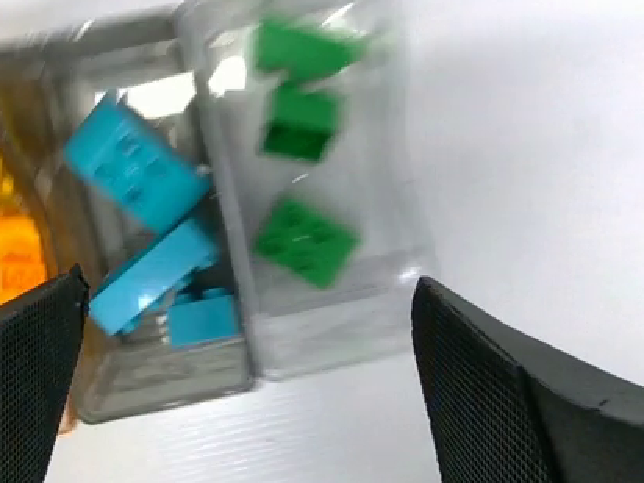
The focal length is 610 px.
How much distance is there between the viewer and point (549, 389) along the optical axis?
0.08 m

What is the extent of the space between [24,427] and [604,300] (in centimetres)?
31.4

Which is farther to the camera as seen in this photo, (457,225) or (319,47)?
(457,225)

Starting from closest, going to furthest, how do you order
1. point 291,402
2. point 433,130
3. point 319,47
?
1. point 319,47
2. point 433,130
3. point 291,402

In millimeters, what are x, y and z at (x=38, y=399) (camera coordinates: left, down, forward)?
(56, 31, 118)

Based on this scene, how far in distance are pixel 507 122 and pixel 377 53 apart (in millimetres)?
76

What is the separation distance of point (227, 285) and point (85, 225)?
7.8 centimetres

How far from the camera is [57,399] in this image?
129 millimetres

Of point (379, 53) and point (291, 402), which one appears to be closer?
point (379, 53)

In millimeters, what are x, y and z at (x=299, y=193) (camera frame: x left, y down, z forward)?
(12, -25, 312)

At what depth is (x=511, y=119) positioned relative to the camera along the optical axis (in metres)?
0.32

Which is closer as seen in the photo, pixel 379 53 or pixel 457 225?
pixel 379 53

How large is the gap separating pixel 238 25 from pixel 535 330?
22.5 centimetres

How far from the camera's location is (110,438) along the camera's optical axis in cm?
33.0

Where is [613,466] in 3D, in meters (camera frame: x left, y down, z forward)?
(-0.029, 0.023, 0.065)

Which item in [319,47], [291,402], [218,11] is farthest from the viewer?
[291,402]

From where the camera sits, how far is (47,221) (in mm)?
259

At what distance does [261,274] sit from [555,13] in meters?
0.20

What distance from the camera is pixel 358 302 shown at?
0.33 m

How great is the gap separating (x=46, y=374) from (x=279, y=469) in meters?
0.25

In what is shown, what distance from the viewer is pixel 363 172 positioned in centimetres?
31.4

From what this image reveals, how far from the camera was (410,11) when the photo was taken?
11.82 inches

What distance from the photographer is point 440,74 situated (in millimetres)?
309
